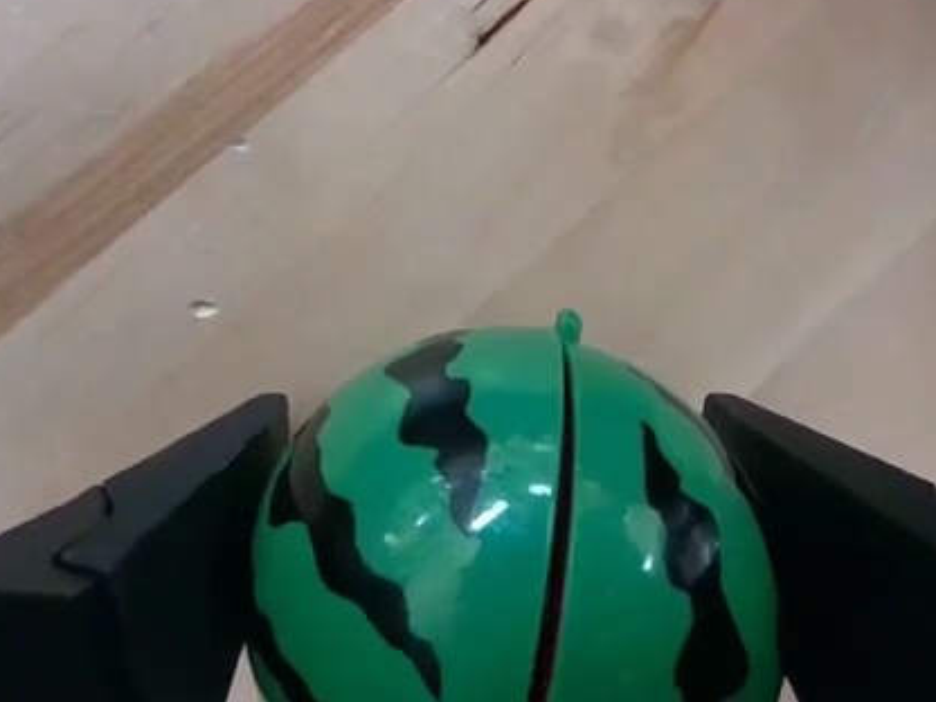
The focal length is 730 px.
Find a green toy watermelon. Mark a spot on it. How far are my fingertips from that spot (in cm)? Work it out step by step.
Where the fingertips would meet: at (511, 433), depth ≈ 11.0 cm
Green toy watermelon: at (511, 556), depth ≈ 6.5 cm
Forward = object depth - fingertip depth = 6.5 - 11.0 = -4.5 cm
Right of the fingertips ≈ -0.4 cm
Down from the fingertips ≈ 0.4 cm
Distance = √(forward² + right² + down²) = √((-4.5)² + (-0.4)² + 0.4²) = 4.5 cm
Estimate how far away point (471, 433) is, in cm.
7.1
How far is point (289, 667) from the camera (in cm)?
7.0
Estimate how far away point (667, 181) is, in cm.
12.2
